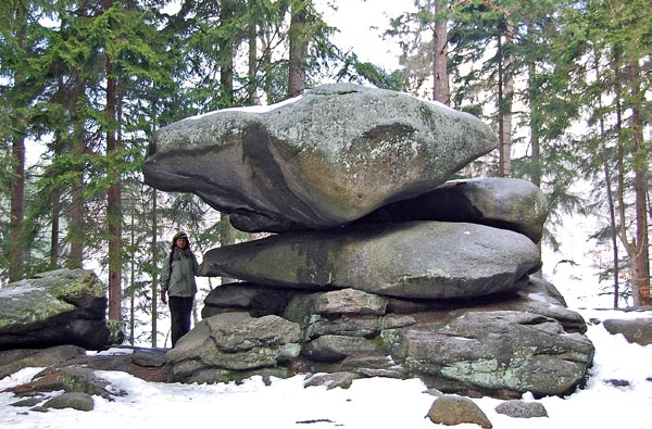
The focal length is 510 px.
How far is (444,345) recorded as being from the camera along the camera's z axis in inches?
284

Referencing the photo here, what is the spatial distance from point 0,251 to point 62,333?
10976 millimetres

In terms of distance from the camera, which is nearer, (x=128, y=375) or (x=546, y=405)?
(x=546, y=405)

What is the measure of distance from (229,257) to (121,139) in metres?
5.62

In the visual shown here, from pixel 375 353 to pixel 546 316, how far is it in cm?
268

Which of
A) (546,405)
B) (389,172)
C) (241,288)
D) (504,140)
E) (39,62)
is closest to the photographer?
(546,405)

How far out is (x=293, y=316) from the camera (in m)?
8.94

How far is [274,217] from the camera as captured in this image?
9.91m

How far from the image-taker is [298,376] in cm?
773

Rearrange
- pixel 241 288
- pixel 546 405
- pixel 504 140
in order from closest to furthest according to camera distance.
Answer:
pixel 546 405, pixel 241 288, pixel 504 140

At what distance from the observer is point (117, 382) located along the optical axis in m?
7.47

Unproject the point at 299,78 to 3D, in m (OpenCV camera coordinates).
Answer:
(-0.70, -3.57, 13.34)

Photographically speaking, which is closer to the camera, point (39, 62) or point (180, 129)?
point (180, 129)

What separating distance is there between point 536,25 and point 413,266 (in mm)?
15246

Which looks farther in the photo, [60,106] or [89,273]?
[60,106]

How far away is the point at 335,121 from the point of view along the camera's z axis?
25.5 ft

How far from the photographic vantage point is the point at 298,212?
8852 mm

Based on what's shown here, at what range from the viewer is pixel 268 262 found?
9367mm

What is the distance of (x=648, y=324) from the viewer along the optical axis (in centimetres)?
880

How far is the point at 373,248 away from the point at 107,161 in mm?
6679

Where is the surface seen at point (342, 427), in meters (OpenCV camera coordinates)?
(0.18, 2.26, 5.38)

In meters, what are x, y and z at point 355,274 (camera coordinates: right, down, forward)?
(0.50, 0.99, 8.41)

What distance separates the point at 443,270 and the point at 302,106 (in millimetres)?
3355
